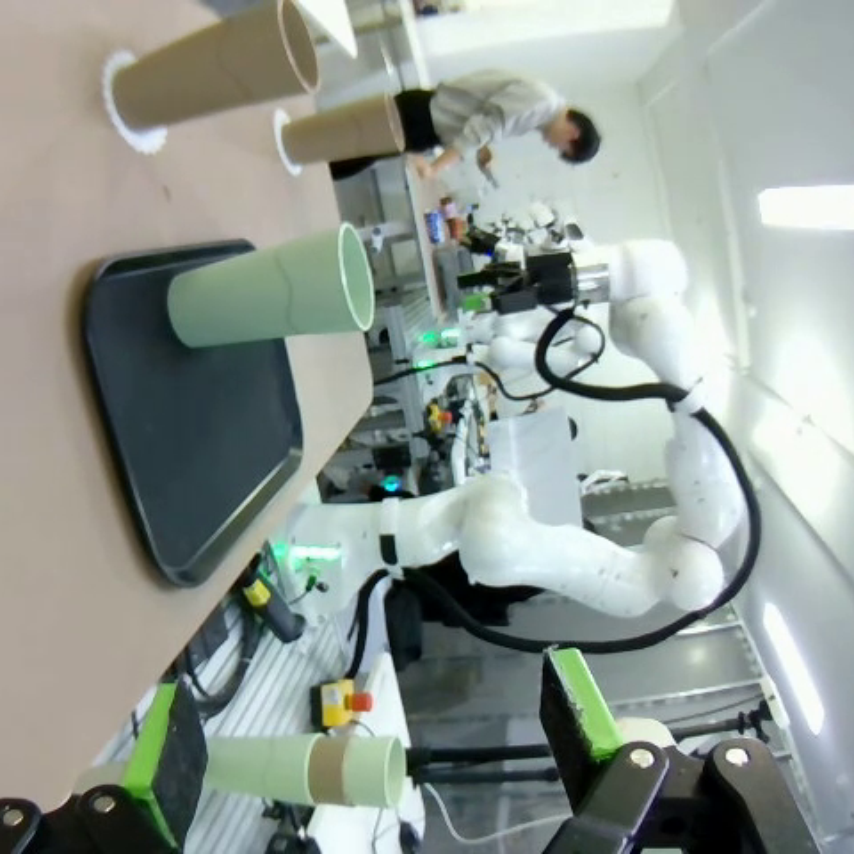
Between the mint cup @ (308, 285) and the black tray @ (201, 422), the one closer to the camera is the mint cup.
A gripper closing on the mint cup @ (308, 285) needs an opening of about 71 millimetres.
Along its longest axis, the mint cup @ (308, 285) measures 171 millimetres.
